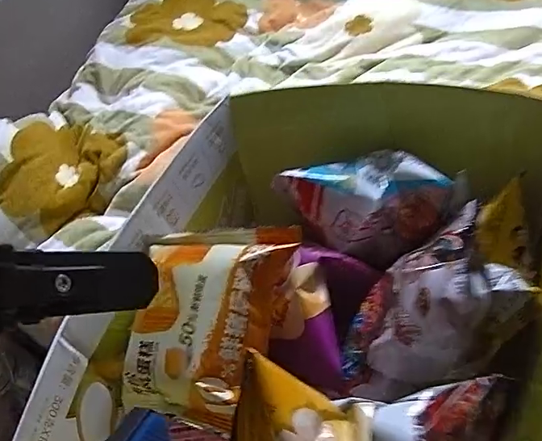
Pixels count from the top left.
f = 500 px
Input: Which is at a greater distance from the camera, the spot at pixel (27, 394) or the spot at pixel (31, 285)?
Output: spot at pixel (27, 394)
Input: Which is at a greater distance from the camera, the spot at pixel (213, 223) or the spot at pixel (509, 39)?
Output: spot at pixel (509, 39)
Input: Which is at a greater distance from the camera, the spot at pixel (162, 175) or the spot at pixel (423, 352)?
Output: spot at pixel (162, 175)
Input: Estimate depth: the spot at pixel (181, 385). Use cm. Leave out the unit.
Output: 23.6
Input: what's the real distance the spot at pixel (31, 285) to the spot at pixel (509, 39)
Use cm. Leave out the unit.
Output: 103.1
